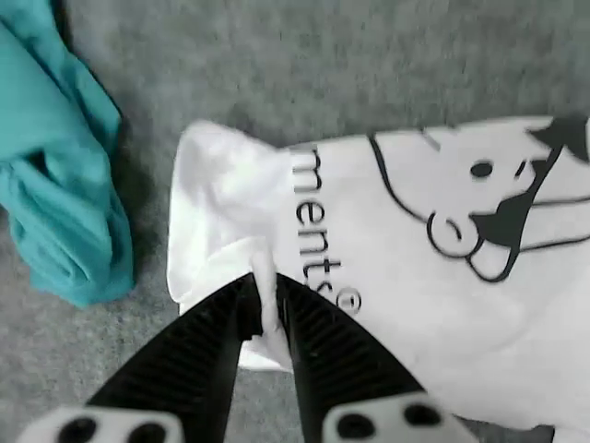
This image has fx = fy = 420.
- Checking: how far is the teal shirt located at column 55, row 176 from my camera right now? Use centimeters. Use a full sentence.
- From the viewpoint of this photo, the teal shirt located at column 55, row 176 is 17 cm away.
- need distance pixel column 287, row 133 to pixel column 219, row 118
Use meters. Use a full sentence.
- The actual distance between pixel column 287, row 133 and pixel column 219, row 118 is close to 0.03 m.
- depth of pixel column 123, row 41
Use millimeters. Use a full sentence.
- In camera coordinates, pixel column 123, row 41 has a depth of 196 mm.
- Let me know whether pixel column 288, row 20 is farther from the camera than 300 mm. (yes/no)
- no
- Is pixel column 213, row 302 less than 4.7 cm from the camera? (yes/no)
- no
